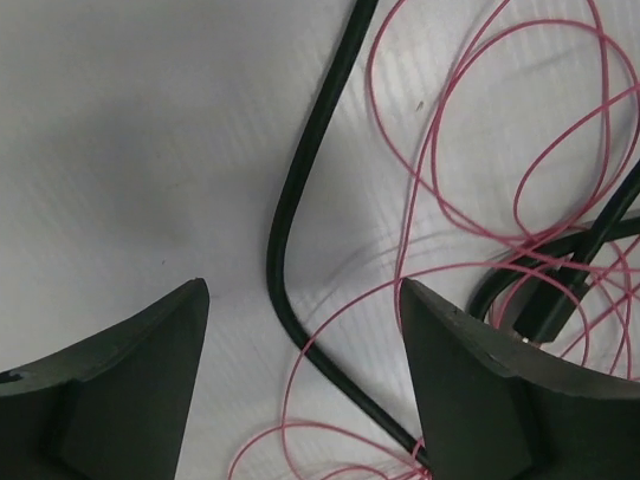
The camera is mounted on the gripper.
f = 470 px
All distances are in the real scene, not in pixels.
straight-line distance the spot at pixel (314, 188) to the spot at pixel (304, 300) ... 43 mm
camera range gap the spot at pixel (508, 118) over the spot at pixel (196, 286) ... 23 mm
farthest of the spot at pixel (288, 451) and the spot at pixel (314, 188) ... the spot at pixel (288, 451)
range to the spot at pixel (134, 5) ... 135 mm
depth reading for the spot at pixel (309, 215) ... 163 mm
